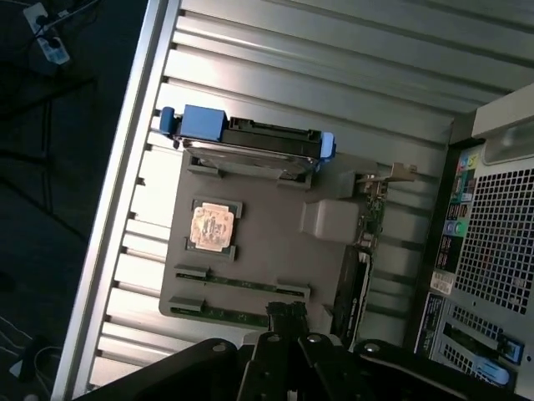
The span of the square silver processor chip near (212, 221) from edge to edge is 4.4 centimeters.
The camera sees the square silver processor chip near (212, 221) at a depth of 34.8 centimeters.
